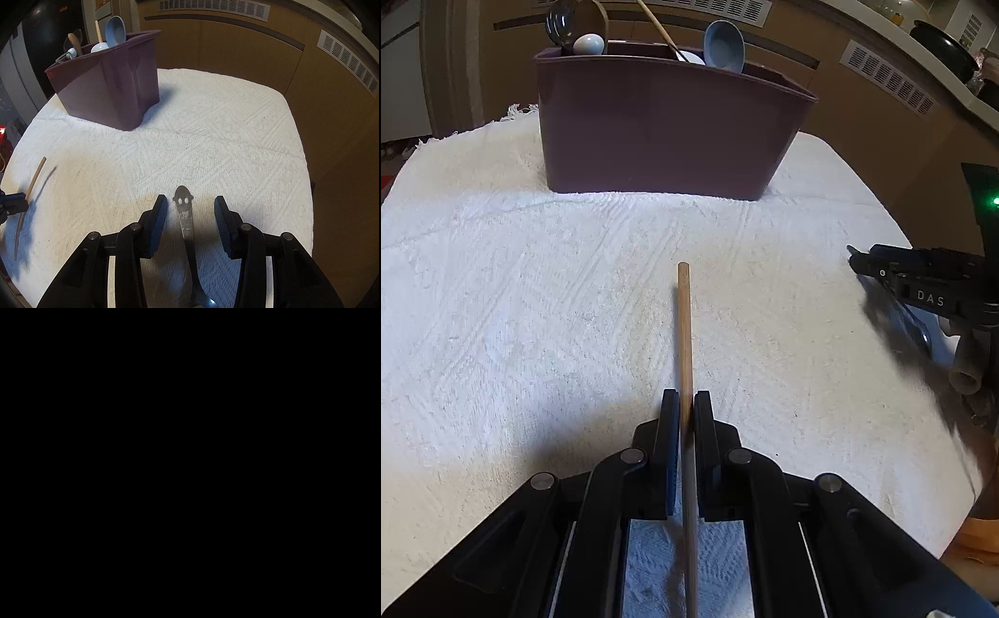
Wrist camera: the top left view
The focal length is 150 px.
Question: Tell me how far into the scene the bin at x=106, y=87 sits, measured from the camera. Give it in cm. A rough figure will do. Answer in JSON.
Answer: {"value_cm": 12}

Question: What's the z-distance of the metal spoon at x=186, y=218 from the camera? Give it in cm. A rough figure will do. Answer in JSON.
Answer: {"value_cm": 12}

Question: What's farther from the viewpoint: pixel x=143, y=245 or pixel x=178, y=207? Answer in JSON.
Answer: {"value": "pixel x=178, y=207"}

